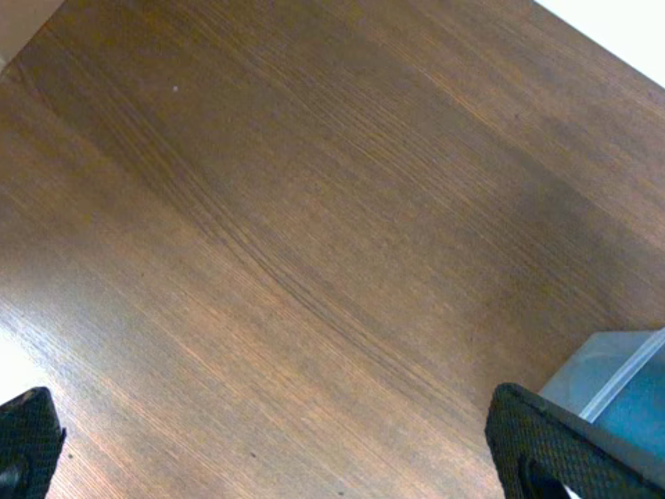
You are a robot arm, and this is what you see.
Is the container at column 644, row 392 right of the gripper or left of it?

Measured against the claw, the container at column 644, row 392 lies right.

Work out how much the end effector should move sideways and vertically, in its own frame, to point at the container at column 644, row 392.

In the gripper's own frame, pointing the fingers straight at the container at column 644, row 392 calls for a shift of 12.3in to the right and 8.1in down.

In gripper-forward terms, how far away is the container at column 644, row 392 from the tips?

The gripper's remaining advance to be level with the container at column 644, row 392 is 8.6in.

